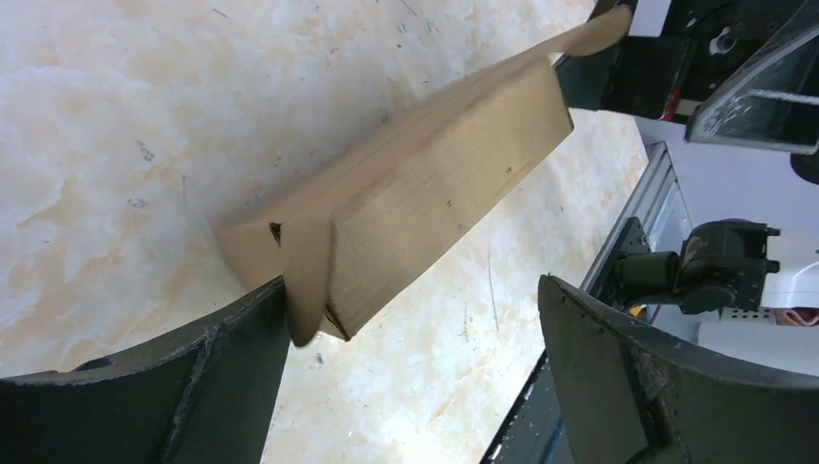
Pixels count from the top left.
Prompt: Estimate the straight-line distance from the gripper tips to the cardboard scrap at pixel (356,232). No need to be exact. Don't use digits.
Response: Thirty-two millimetres

